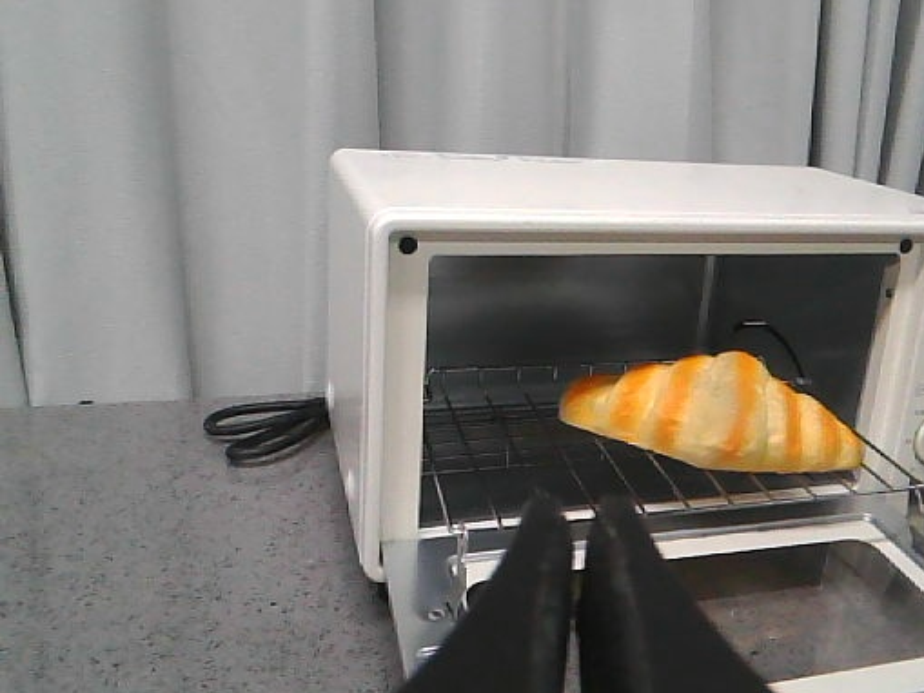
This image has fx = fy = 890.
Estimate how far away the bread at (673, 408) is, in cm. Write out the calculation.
Real span: about 14.1 cm
Edge pixels: (560, 405), (832, 414)
Span in pixels = sqrt((832 - 560)^2 + (414 - 405)^2) = 272 px
Distance from the camera = focal length * real span / span in pixels = 890 * 14.1 / 272 = 46.1 cm
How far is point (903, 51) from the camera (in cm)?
82.2
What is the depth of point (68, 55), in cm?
57.8
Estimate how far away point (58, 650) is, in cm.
40.3
